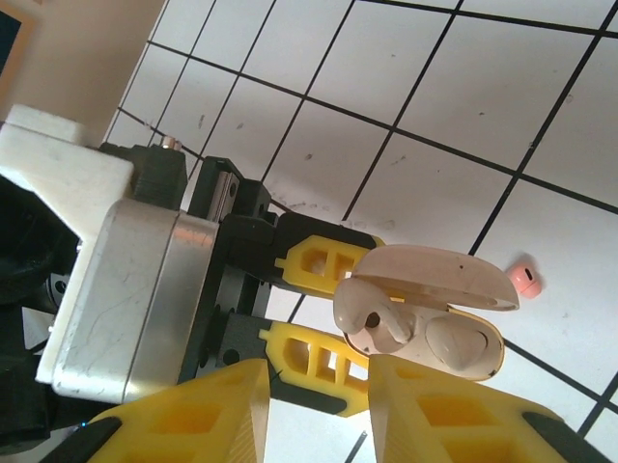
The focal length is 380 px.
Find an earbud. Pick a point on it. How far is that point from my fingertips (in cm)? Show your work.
Where the fingertips would meet: pixel (317, 376), depth ≈ 9.3 cm
Earbud: pixel (357, 299), depth ≈ 12.4 cm
Forward = object depth − fingertip depth = 12.4 − 9.3 = 3.1 cm
Right of the fingertips ≈ 1.4 cm
Down from the fingertips ≈ -1.4 cm
Straight-line distance = √(forward² + right² + down²) = √(3.1² + 1.4² + (-1.4)²) = 3.7 cm
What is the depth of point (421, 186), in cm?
28.5
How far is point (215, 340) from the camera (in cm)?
13.9
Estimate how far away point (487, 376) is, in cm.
12.3
